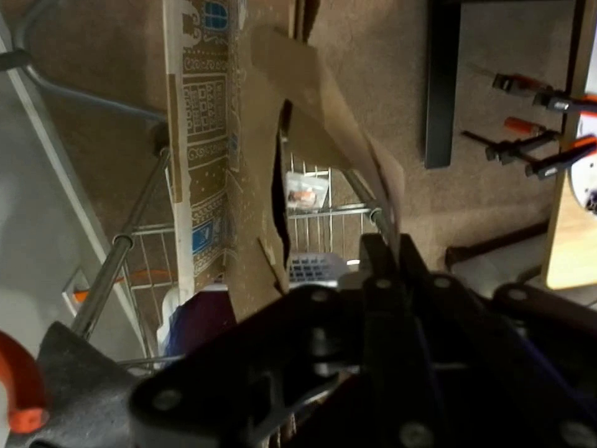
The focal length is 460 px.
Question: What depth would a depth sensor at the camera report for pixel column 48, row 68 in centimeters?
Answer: 118 cm

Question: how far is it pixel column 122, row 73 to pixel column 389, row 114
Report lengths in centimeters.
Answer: 74 cm

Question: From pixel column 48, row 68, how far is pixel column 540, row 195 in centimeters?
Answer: 151 cm

